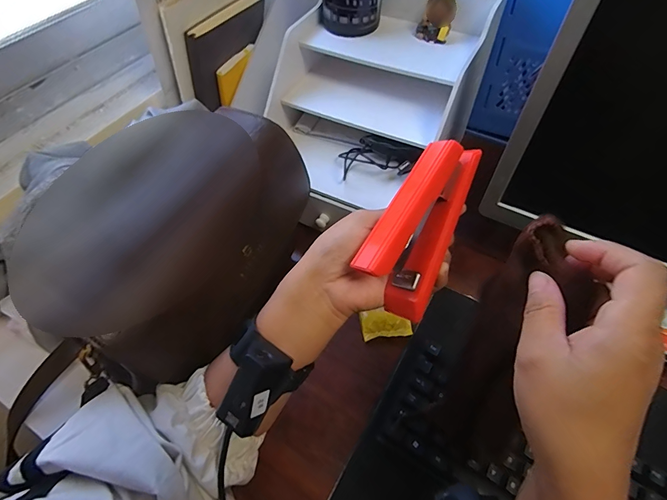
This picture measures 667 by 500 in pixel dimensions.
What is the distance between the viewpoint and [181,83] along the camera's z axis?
512 mm

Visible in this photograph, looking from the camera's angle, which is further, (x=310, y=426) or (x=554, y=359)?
(x=310, y=426)

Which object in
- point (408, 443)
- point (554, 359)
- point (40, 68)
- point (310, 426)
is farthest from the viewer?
point (40, 68)

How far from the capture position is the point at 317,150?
53.4 cm

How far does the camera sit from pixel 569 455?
0.587ft

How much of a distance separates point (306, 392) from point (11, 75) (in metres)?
0.513

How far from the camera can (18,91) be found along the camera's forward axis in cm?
46.1

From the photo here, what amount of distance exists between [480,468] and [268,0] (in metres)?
0.647

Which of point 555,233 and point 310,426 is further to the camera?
point 310,426

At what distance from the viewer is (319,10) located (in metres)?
0.511

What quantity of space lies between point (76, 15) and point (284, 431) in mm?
577

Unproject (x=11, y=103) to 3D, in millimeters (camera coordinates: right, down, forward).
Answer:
(-395, -179, 460)

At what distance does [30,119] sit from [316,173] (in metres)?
0.374

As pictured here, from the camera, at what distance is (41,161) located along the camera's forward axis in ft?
1.420

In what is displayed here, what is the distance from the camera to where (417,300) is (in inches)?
10.83

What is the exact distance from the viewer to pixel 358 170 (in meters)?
0.515

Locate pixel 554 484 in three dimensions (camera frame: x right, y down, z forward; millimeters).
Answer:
(112, 119, 190)

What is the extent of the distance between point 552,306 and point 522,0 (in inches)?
18.94

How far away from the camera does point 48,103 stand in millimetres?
495

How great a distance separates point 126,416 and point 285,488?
7.38 inches

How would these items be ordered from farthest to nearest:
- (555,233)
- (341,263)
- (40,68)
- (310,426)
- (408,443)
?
(40,68) → (310,426) → (408,443) → (341,263) → (555,233)

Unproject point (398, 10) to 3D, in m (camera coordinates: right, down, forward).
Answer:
(0.090, -0.332, 0.519)
